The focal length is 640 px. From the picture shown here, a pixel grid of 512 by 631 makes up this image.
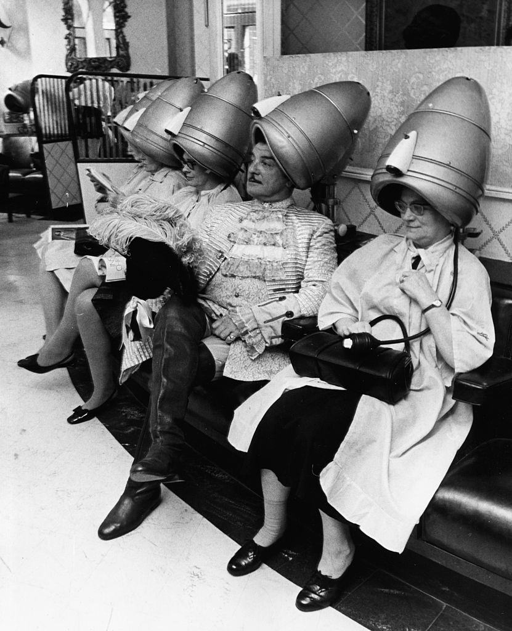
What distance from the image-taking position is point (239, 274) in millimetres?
2430

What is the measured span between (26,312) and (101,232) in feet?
7.88

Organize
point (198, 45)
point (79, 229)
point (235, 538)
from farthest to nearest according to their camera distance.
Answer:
1. point (198, 45)
2. point (79, 229)
3. point (235, 538)

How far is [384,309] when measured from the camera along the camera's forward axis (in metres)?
1.97

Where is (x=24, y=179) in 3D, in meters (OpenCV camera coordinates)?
(-2.86, -1.68, 7.86)

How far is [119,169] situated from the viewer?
168 inches

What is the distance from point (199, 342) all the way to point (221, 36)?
8.81 ft

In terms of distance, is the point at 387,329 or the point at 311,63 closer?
the point at 387,329

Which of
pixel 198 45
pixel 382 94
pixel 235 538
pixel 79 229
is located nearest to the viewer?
pixel 235 538

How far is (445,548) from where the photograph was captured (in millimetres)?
1608

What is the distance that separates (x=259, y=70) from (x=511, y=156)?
61.9 inches

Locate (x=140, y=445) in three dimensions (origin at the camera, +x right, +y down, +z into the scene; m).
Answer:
(-0.40, 0.45, 2.21)

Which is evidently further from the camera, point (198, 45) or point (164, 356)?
point (198, 45)

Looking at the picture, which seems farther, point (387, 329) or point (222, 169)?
point (222, 169)

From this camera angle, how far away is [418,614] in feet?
5.70

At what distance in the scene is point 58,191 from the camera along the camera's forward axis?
24.0ft

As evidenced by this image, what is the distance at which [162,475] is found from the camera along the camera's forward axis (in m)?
2.05

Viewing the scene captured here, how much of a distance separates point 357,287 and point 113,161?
267 cm

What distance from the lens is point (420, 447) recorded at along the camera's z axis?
1.71 m

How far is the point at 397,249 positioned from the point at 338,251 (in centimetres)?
52

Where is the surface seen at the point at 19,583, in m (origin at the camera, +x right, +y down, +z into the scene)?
(-0.71, 0.80, 1.91)

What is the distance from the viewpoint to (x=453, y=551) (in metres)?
1.58

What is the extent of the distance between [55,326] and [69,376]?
332 millimetres
